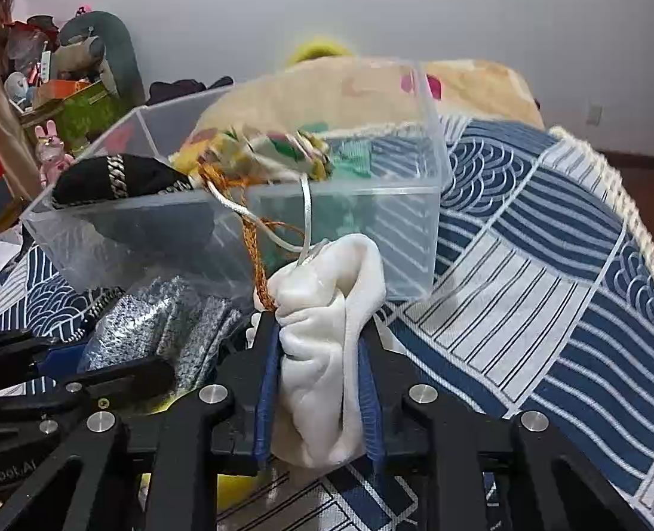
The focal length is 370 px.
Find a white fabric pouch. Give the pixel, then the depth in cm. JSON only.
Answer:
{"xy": [324, 348], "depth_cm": 10.5}

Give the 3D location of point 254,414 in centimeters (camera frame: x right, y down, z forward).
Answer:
(-1.6, 3.4, 7.7)

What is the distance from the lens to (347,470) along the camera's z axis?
0.407 feet

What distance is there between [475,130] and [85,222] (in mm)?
276

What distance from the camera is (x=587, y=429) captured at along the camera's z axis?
108 mm

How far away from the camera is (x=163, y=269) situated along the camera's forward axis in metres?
0.194

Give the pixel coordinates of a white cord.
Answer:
(306, 222)

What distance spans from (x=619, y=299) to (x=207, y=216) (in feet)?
0.655

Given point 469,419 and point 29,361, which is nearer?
point 469,419

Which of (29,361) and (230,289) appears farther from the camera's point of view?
(230,289)

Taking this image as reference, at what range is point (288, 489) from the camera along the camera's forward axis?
0.397 feet

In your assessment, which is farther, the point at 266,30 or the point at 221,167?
the point at 266,30

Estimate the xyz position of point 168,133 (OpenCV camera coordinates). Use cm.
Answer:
(-14.5, -11.9, 30.0)

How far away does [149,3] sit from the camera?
4.003 feet

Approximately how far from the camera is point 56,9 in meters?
1.197

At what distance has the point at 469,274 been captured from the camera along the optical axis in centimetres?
18.1

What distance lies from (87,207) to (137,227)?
0.106ft

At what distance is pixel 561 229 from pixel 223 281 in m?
0.191

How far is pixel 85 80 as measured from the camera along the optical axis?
4.202ft
